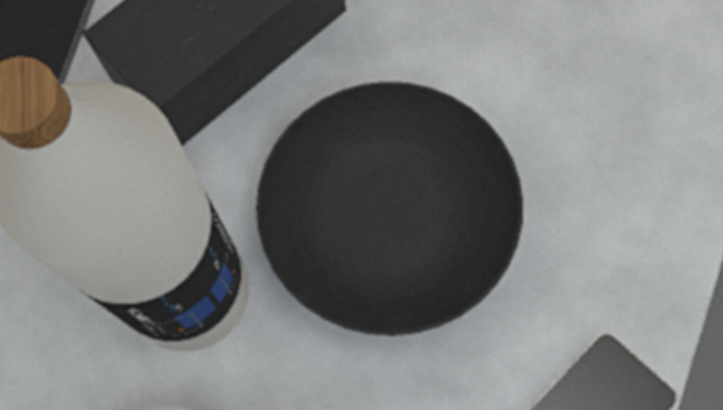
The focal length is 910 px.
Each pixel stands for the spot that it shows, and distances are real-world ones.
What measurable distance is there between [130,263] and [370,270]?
0.805 ft

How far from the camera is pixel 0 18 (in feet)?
2.254

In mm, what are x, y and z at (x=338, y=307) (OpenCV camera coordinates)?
(-15, 69, 599)

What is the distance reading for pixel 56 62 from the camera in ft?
2.214

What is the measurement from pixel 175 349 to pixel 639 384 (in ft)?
1.017

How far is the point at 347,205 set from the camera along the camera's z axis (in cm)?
64.1

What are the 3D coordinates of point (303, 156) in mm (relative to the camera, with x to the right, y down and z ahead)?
(-41, -33, 636)

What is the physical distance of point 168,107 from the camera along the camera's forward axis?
0.604 m

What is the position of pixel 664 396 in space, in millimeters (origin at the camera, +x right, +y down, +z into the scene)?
(198, 126, 592)

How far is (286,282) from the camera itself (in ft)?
1.927

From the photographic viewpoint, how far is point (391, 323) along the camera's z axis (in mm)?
592

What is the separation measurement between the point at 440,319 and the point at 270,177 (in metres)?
0.150

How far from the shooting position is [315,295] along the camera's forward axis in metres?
0.600

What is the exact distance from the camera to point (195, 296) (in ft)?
1.653

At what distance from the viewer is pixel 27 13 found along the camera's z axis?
0.688 m
